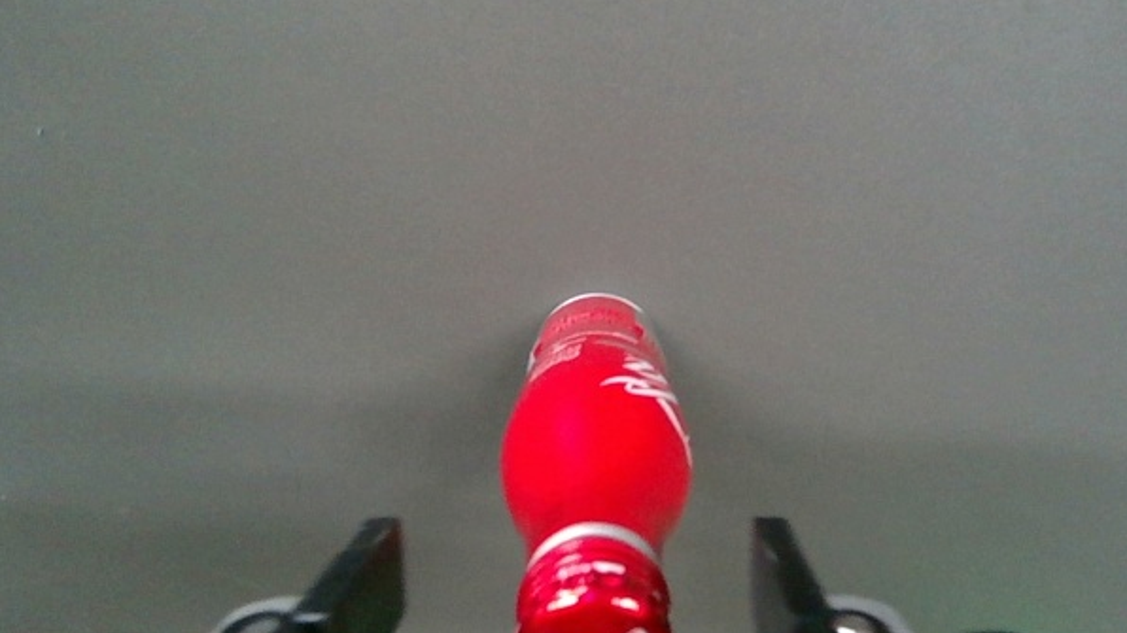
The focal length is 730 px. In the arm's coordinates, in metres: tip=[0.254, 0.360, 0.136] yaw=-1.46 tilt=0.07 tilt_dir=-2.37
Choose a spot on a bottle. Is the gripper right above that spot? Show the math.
Bottle: at (594, 460)
Spot straight below the gripper: (568, 542)
Error right in the image ≈ 0.007 m
Error up in the image ≈ 0.016 m
Image right, in the arm's axes = (cos(yaw), sin(yaw)) = (cos(-1.46), sin(-1.46)) = (0.111, -0.994)
Image up, in the arm's axes = (-sin(yaw), cos(yaw)) = (0.994, 0.111)
Move = error right · image right + error up · image up = 0.007 · (0.111, -0.994) + 0.016 · (0.994, 0.111) = (0.017, -0.005) m
New position = tip + move = (0.254, 0.360) + (0.017, -0.005) = (0.271, 0.355) m
Length of the move = √(0.017² + (-0.005)²) = 0.018 m
Lined up (within 0.02 m)? 0.018 < 0.02, so yes
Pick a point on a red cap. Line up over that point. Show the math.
Red cap: at (594, 632)
Spot straight below the gripper: (568, 542)
Error right in the image ≈ 0.006 m
Error up in the image ≈ -0.001 m
Image right, in the arm's axes = (cos(yaw), sin(yaw)) = (cos(-1.46), sin(-1.46)) = (0.111, -0.994)
Image up, in the arm's axes = (-sin(yaw), cos(yaw)) = (0.994, 0.111)
Move = error right · image right + error up · image up = 0.006 · (0.111, -0.994) + (-0.001) · (0.994, 0.111) = (0.000, -0.006) m
New position = tip + move = (0.254, 0.360) + (0.000, -0.006) = (0.254, 0.354) m
Length of the move = √(0.000² + (-0.006)²) = 0.006 m
Lined up before the move (within 0.02 m)? 0.006 < 0.02, so yes
